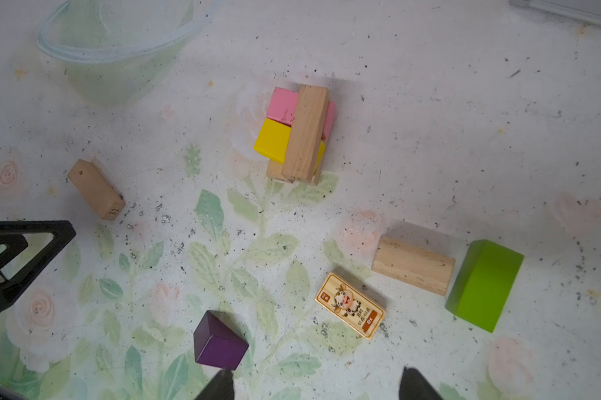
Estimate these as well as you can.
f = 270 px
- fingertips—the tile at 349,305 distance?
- 14.6 cm.
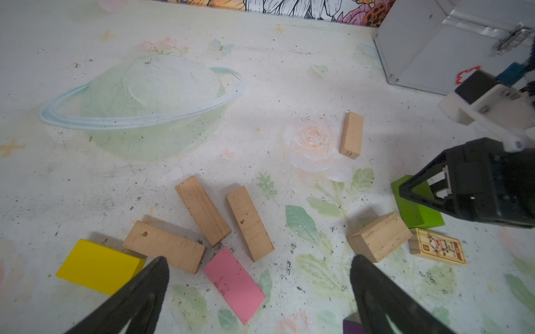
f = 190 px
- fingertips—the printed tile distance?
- 26.1 cm.
